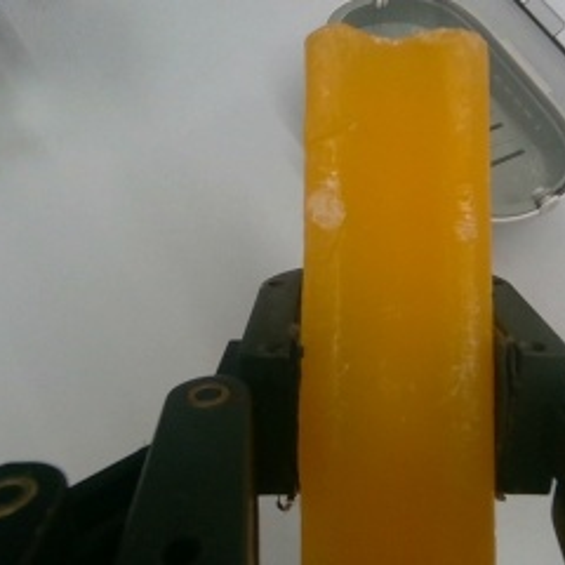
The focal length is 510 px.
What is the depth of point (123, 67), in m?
0.28
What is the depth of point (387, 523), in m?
0.08
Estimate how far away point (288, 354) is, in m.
0.08
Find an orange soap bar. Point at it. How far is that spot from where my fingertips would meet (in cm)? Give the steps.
Where the fingertips would meet: pixel (378, 312), depth ≈ 11.2 cm
Orange soap bar: pixel (396, 446), depth ≈ 7.9 cm
Forward = object depth - fingertip depth = 7.9 - 11.2 = -3.3 cm
Right of the fingertips ≈ 0.0 cm
Down from the fingertips ≈ 1.9 cm
Total distance = √(forward² + right² + down²) = √((-3.3)² + 0.0² + 1.9²) = 3.8 cm
